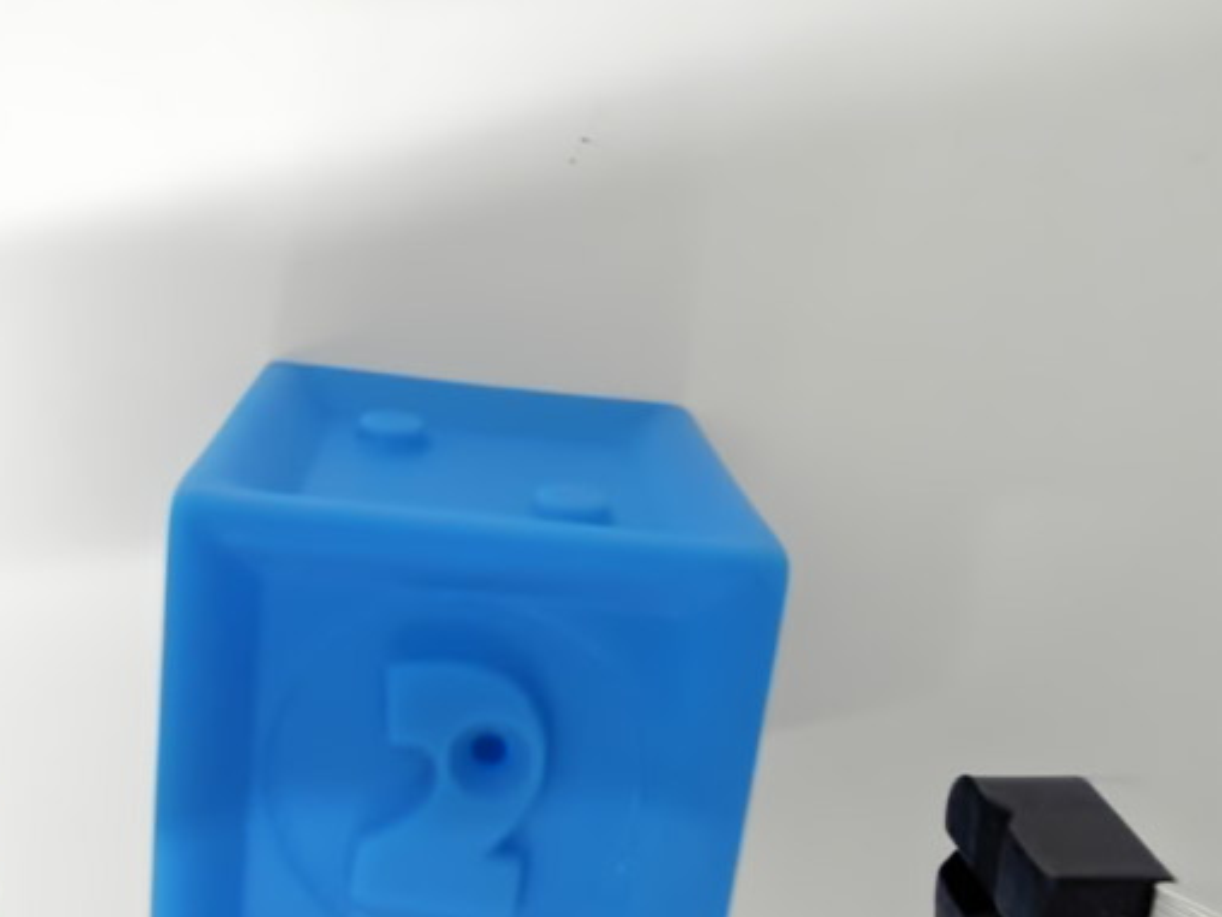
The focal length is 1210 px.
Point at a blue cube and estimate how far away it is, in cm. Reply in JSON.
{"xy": [475, 614], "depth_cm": 10.9}
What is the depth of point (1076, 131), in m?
0.146
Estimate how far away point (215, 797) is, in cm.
11.3
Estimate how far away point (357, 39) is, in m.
0.143
